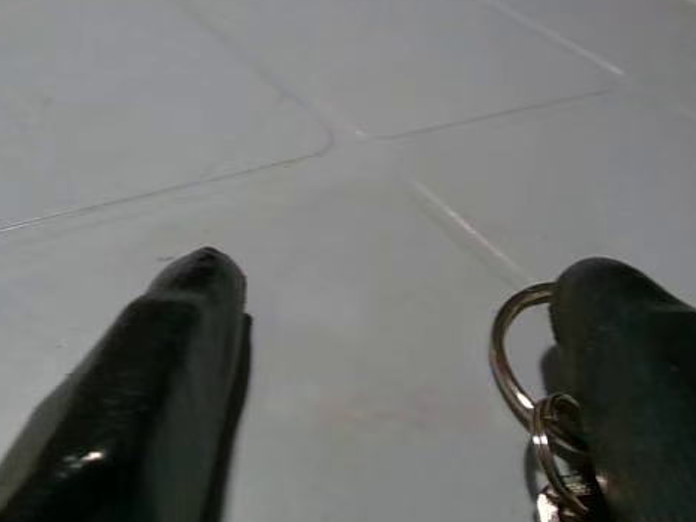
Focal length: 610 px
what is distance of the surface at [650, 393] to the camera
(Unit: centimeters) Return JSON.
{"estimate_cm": 6.9}
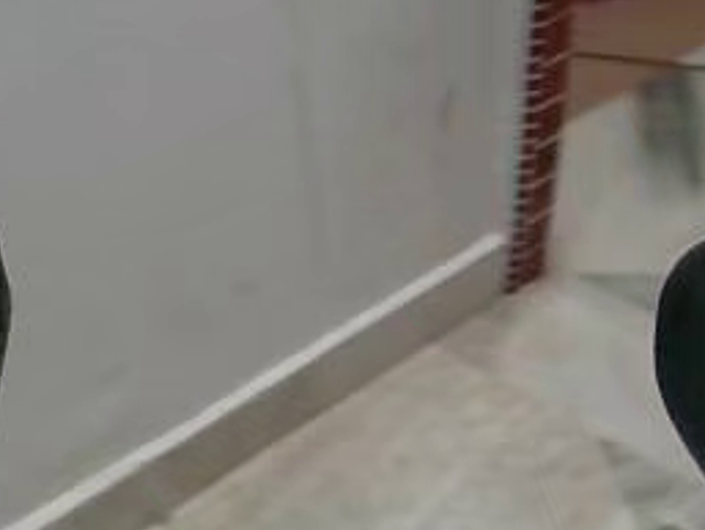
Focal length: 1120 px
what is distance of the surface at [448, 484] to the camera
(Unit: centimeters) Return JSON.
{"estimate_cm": 112.5}
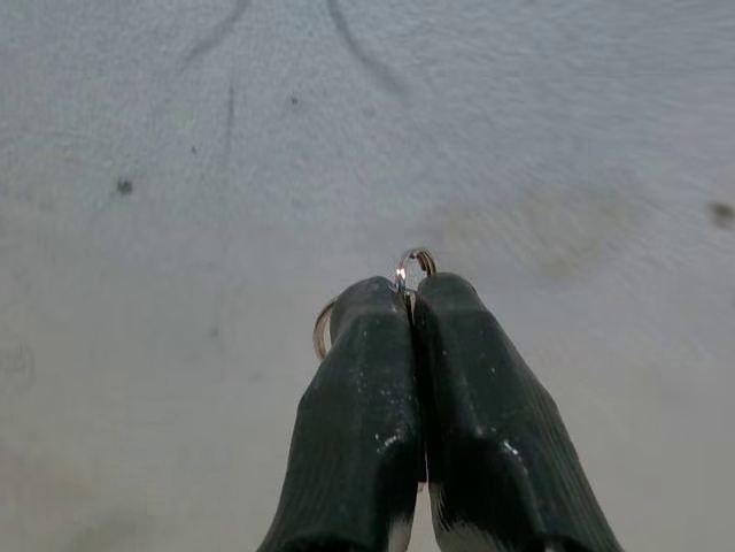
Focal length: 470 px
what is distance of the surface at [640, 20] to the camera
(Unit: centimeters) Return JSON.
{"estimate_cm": 15.3}
